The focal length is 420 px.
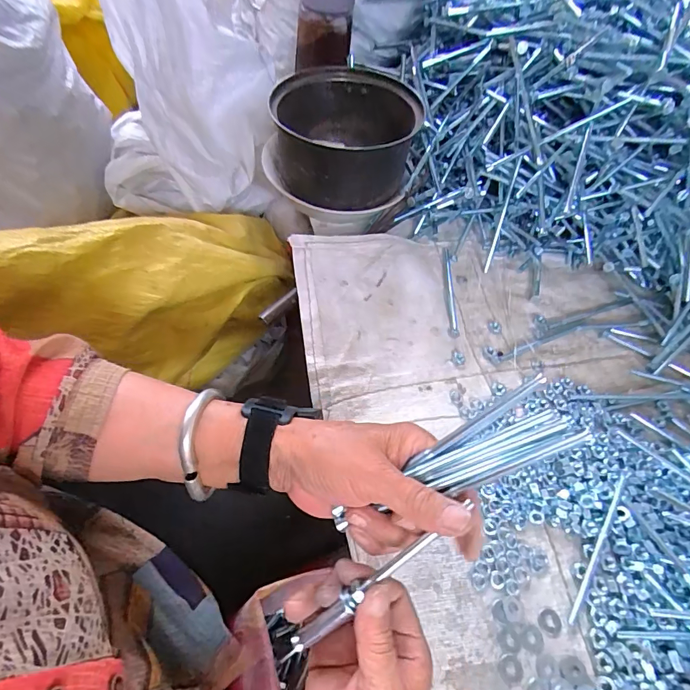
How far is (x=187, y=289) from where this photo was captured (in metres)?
0.458

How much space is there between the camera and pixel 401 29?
57.6 centimetres

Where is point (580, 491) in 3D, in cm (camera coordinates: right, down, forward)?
(21.2, 13.3, 39.5)

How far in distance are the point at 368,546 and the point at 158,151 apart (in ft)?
1.622

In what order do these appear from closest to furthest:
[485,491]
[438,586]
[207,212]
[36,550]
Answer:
[36,550]
[438,586]
[485,491]
[207,212]

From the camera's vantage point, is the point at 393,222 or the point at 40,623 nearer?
the point at 40,623

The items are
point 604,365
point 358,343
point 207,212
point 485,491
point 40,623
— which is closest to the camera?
point 40,623

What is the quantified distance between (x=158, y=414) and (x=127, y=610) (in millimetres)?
156

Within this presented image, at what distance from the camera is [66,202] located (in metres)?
0.482

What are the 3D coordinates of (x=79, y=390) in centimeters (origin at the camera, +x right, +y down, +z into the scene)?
(-17.2, 3.0, 26.3)

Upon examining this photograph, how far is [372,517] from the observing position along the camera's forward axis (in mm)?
259

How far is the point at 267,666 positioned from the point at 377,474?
239 millimetres

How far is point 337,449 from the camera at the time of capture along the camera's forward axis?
0.844ft

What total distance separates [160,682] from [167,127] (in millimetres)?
538

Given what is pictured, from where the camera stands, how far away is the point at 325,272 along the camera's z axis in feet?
1.571

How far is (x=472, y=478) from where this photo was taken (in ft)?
0.821

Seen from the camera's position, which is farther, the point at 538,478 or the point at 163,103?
the point at 163,103

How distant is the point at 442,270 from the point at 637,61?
0.878 ft

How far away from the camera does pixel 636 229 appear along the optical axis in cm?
50.1

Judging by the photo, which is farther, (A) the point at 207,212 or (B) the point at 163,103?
(A) the point at 207,212

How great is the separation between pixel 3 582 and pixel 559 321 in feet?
1.795

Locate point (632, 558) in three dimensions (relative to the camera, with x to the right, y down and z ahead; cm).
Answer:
(24.4, 18.2, 37.3)

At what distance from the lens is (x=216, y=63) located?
506mm
